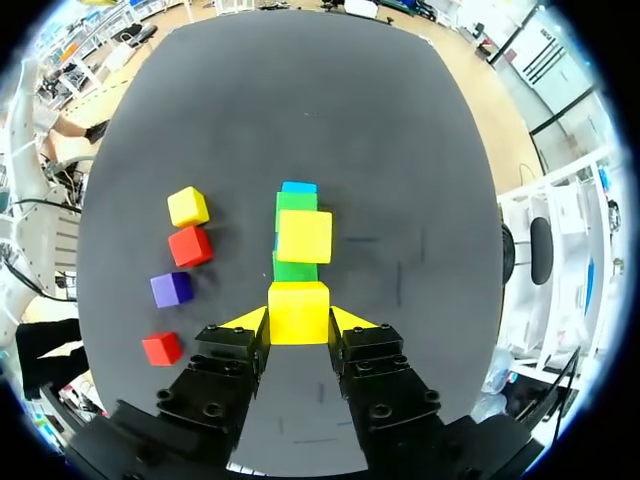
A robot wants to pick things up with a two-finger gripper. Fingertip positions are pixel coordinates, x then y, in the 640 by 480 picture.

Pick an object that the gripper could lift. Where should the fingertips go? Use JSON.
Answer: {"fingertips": [[164, 257], [227, 231]]}

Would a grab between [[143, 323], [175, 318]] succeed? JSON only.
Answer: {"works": false, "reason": "slips"}

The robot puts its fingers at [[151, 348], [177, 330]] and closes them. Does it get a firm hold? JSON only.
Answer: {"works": true}

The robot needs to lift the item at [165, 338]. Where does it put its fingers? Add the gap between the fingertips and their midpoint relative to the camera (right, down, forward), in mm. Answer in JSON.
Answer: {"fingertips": [[147, 322], [179, 370]], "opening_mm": 66, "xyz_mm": [-162, 129, 171]}

